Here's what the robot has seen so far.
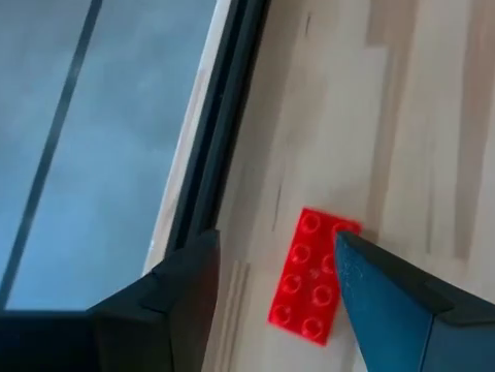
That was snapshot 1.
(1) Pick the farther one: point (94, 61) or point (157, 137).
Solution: Point (94, 61).
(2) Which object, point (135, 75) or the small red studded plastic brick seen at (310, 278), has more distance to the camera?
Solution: Point (135, 75).
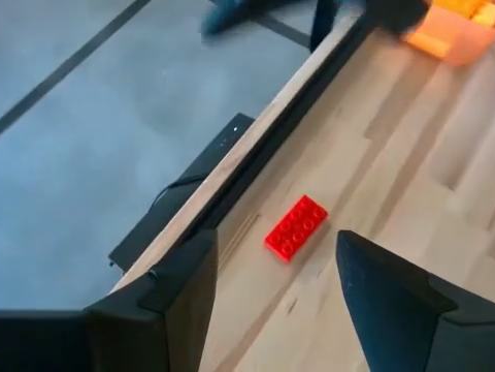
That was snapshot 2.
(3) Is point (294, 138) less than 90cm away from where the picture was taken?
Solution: Yes.
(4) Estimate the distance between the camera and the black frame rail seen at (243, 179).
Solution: Approx. 35.9cm.
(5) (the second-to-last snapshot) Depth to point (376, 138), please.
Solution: Approx. 18.6cm.
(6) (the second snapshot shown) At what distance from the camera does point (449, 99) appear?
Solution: Approx. 39.2cm.
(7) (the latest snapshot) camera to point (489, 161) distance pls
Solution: Approx. 35.7cm.
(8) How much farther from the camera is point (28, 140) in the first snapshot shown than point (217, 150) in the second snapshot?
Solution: 80.5cm.
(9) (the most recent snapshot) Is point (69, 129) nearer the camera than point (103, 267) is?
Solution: No.
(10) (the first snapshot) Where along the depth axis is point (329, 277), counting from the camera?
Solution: Approx. 16.4cm.
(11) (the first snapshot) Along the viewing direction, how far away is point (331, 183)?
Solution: Approx. 19.0cm.
